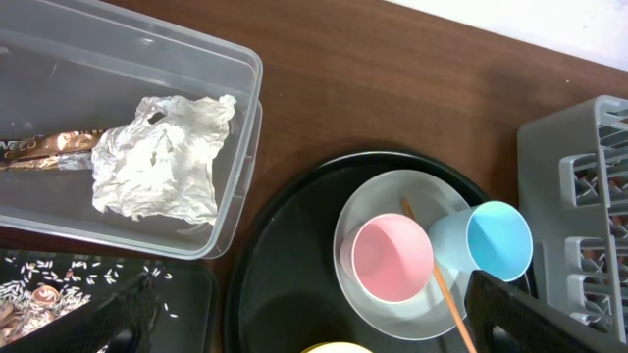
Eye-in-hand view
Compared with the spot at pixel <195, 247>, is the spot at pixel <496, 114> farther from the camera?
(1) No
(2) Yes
2
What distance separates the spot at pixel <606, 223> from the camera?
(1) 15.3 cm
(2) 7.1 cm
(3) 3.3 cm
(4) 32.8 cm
4
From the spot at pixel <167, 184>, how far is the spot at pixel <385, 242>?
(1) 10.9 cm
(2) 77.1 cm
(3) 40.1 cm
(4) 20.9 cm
4
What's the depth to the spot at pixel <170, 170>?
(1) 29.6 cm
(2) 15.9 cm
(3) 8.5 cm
1
